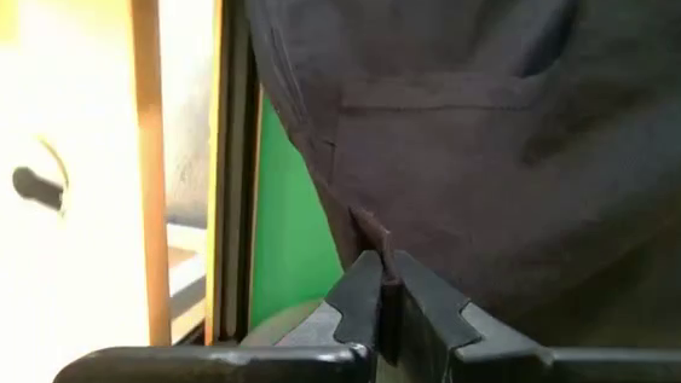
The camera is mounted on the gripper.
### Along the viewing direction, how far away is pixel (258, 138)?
274mm.

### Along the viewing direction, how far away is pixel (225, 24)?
250mm.

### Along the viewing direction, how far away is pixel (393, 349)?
83mm.

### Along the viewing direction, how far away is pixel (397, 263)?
91mm.

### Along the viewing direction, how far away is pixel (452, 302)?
71mm.

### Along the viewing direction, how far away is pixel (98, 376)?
35mm.

